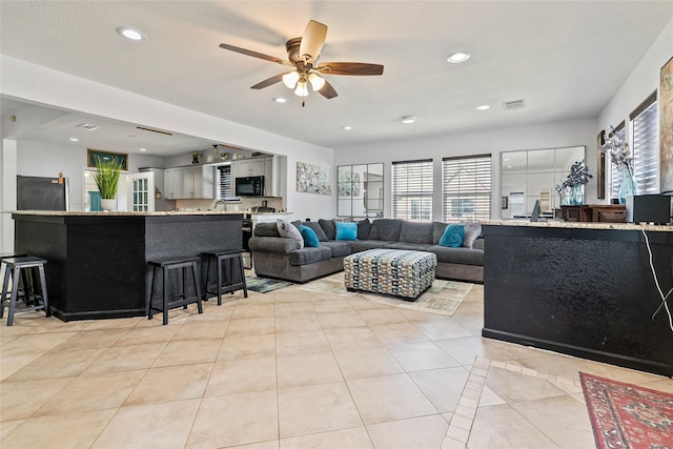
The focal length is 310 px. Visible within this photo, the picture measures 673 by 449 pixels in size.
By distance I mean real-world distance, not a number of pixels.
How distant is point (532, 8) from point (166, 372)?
3574 mm

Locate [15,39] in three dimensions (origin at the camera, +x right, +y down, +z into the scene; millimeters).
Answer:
(-2781, -1602, 2703)

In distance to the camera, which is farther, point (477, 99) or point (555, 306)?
point (477, 99)

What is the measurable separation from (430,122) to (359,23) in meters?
3.12

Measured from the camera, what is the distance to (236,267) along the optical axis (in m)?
4.04

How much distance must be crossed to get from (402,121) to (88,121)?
16.8 feet

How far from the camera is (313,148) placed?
7.07 meters

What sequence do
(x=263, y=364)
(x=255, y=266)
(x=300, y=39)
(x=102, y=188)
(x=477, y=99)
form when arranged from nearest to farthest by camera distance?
(x=263, y=364) → (x=300, y=39) → (x=102, y=188) → (x=477, y=99) → (x=255, y=266)

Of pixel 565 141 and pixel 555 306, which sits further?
pixel 565 141

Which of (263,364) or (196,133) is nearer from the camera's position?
(263,364)

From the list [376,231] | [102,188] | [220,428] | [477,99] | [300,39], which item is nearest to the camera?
[220,428]

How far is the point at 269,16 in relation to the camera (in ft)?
7.72

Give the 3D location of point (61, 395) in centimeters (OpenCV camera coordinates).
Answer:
(-158, 98, 179)

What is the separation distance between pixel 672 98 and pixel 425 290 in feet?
9.44

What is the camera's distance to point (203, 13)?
2334 millimetres

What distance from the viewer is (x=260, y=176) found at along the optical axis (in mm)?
6699

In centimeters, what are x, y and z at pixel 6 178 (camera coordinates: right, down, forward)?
(-519, -73, 491)

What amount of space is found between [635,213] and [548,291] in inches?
30.3

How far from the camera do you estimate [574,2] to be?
218cm

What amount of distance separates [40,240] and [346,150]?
18.4 ft

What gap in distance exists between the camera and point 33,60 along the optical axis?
10.1ft

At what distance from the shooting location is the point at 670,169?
237cm

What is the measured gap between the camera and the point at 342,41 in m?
2.69
